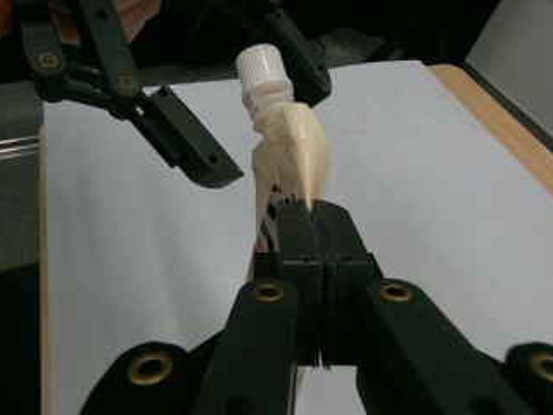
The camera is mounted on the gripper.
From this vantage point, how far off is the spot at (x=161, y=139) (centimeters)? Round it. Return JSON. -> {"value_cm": 14}
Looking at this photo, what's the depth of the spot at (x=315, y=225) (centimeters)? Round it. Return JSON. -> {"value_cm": 9}
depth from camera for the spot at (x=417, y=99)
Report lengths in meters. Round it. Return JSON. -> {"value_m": 0.49}
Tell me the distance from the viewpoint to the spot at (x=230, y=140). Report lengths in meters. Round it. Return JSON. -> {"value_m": 0.41}
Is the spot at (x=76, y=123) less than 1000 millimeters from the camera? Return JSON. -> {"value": true}
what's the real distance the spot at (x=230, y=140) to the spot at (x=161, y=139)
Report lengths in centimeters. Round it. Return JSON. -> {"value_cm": 28}
